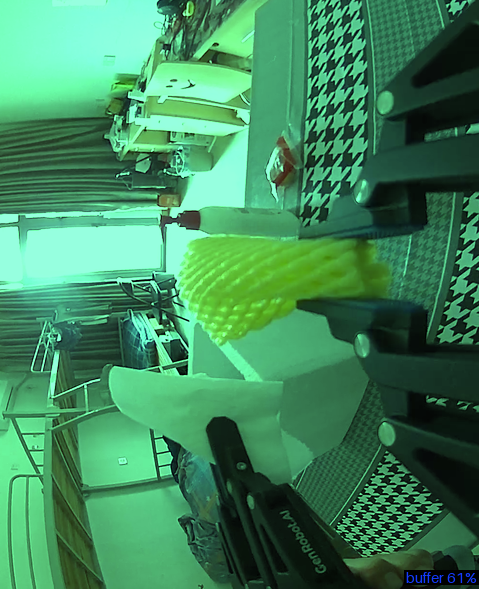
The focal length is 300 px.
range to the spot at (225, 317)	0.148 meters
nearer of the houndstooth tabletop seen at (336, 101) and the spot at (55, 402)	the houndstooth tabletop seen at (336, 101)
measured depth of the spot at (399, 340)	0.067 meters
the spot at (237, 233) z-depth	0.376 meters
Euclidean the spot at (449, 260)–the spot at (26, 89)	3.079 meters
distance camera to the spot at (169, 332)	3.394 meters
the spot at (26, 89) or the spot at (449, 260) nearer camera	the spot at (449, 260)
